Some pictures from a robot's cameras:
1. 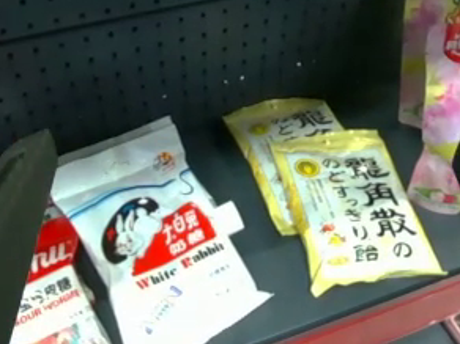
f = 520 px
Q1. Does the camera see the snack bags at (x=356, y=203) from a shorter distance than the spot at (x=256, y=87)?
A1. Yes

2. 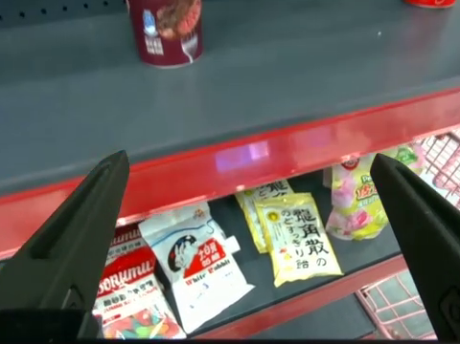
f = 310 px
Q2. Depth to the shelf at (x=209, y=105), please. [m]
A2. Roughly 0.257 m

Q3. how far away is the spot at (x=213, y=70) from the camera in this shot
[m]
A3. Roughly 0.300 m

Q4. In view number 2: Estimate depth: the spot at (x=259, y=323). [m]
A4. Roughly 0.549 m

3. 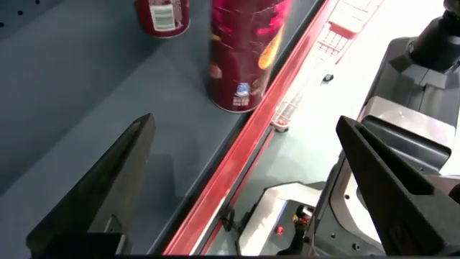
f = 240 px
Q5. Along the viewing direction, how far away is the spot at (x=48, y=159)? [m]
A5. Roughly 0.221 m

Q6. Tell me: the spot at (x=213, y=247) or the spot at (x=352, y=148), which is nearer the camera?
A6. The spot at (x=352, y=148)

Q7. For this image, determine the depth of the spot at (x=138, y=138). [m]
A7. Roughly 0.104 m

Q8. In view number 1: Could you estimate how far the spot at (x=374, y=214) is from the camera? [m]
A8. Roughly 0.519 m

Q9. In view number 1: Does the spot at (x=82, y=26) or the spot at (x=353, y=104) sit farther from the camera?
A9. The spot at (x=353, y=104)

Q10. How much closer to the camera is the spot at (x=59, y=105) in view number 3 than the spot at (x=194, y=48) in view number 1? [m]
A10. 0.309 m

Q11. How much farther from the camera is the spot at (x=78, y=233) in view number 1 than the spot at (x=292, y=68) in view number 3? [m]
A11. 0.164 m

